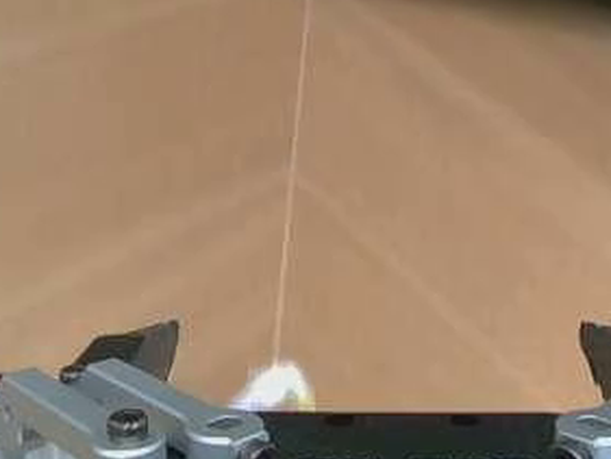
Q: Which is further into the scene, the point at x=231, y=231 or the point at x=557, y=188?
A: point at x=557, y=188
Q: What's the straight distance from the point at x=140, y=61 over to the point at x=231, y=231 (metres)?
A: 0.129
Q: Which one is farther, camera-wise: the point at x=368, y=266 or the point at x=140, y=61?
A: point at x=140, y=61
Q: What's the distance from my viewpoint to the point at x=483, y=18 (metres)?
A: 0.567
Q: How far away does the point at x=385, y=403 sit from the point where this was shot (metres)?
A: 0.348
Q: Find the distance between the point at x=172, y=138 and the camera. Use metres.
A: 0.428
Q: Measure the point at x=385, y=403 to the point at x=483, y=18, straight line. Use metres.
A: 0.318
